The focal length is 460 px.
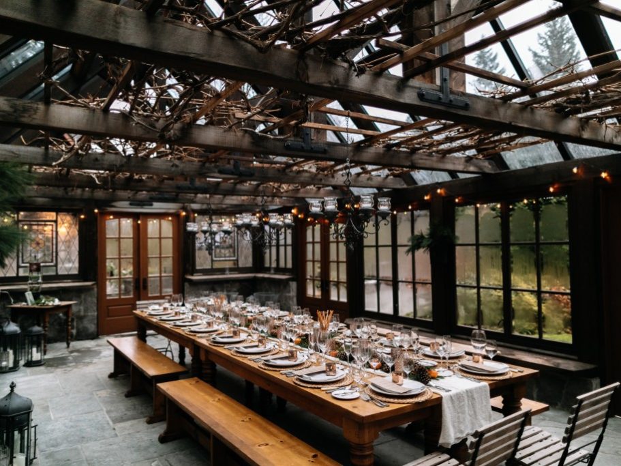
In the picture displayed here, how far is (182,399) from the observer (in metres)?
3.81

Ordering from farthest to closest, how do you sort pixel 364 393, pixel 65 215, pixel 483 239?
pixel 65 215, pixel 483 239, pixel 364 393

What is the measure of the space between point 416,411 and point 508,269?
3.29 metres

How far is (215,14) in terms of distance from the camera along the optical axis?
5593 millimetres

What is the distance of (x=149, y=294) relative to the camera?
9.62 meters

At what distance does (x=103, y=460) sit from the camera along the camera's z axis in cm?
367

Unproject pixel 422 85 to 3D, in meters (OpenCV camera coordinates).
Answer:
(0.68, -0.89, 2.77)

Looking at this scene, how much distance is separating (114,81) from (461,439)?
3.24 metres

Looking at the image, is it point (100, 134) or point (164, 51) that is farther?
point (100, 134)

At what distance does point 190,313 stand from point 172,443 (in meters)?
2.16

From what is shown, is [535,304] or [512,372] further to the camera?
[535,304]

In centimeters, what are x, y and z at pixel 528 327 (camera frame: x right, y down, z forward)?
(254, 110, 534)

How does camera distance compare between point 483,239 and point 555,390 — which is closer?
point 555,390

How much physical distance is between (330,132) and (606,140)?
3.35 meters

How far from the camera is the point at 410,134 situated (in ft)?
15.6

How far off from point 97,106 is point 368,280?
17.7 ft

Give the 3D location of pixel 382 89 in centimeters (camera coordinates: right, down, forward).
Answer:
(41, -82, 259)

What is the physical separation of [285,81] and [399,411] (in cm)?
196

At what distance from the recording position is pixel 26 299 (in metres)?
7.63

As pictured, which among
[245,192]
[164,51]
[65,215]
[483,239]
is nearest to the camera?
[164,51]

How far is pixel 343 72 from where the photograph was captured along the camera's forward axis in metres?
2.46

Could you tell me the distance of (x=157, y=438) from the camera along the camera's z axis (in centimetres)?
414

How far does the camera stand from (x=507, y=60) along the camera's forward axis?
4.22 metres
